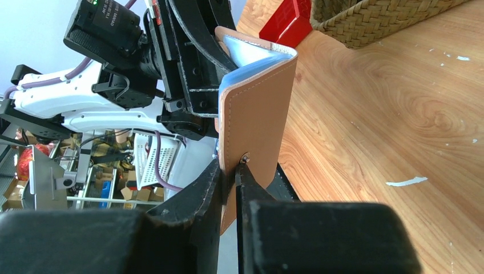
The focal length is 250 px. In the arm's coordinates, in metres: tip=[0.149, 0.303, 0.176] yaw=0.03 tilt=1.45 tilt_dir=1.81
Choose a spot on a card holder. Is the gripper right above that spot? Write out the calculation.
Card holder: at (254, 99)
Spot straight below the gripper: (387, 193)
Gap right in the picture: about 0.040 m (measured parallel to the ground, though from here the point appears left of the landing spot)
Gap up in the picture: about 0.022 m
Picture right, in the arm's axes = (cos(yaw), sin(yaw)) = (cos(0.03), sin(0.03)) = (1.000, 0.030)
Picture up, in the arm's axes = (-sin(yaw), cos(yaw)) = (-0.030, 1.000)
Move = gap right * picture right + gap up * picture up = 0.040 * (1.000, 0.030) + 0.022 * (-0.030, 1.000) = (0.039, 0.023) m
Target = tip + move = (0.149, 0.303) + (0.039, 0.023) = (0.188, 0.326) m
Length of the move = sqrt(0.039^2 + 0.023^2) = 0.045 m
Lined up (within 0.02 m)? 0.045 >= 0.02, so no
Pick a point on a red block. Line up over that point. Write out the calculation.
Red block: at (294, 27)
Spot straight below the gripper: (387, 193)
Gap right in the picture: about -0.051 m
Gap up in the picture: about 0.246 m
Picture right, in the arm's axes = (cos(yaw), sin(yaw)) = (cos(0.03), sin(0.03)) = (1.000, 0.030)
Picture up, in the arm's axes = (-sin(yaw), cos(yaw)) = (-0.030, 1.000)
Move = gap right * picture right + gap up * picture up = -0.051 * (1.000, 0.030) + 0.246 * (-0.030, 1.000) = (-0.058, 0.244) m
Target = tip + move = (0.149, 0.303) + (-0.058, 0.244) = (0.091, 0.547) m
Length of the move = sqrt((-0.058)^2 + 0.244^2) = 0.251 m
Already lined up (within 0.02 m)? 0.251 >= 0.02, so no
